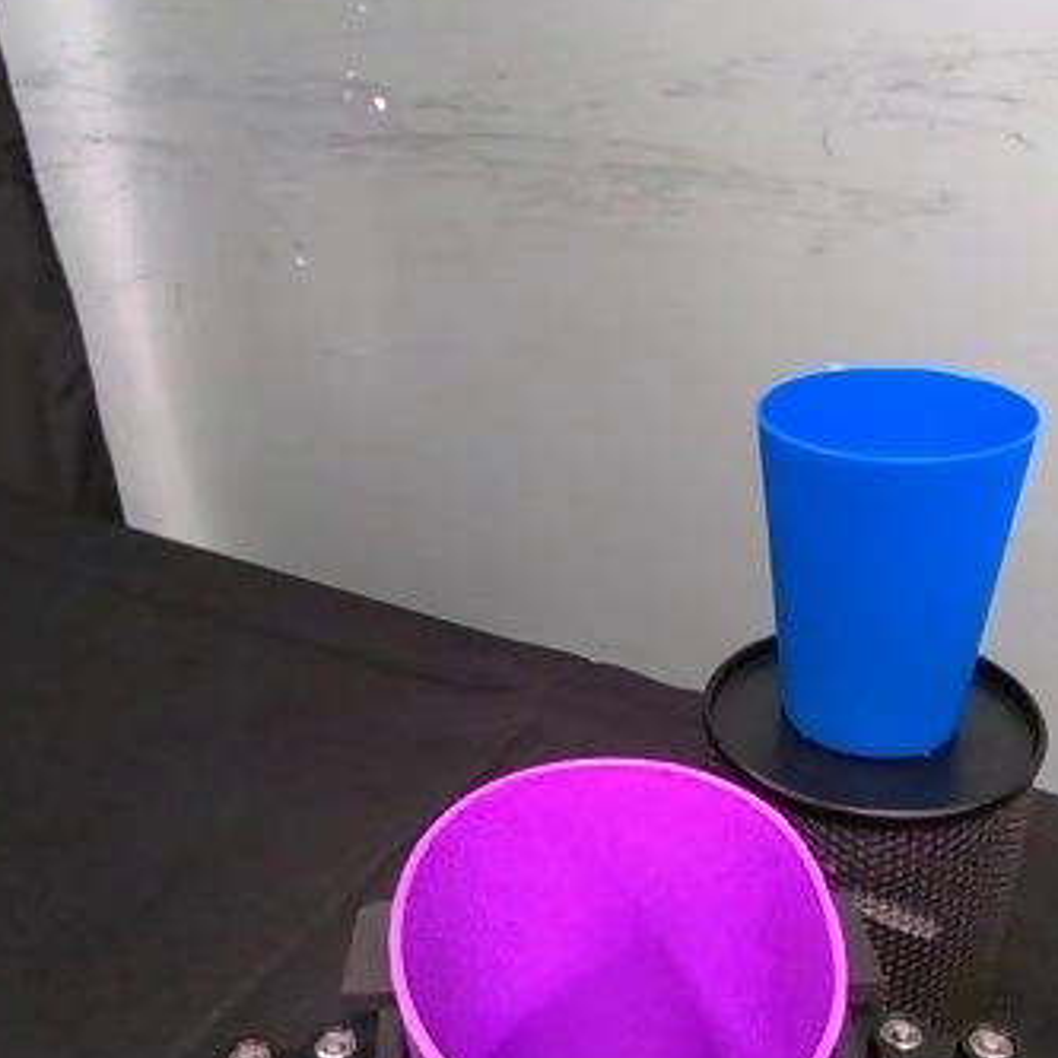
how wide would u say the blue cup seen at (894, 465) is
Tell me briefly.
Close to 0.050 m.
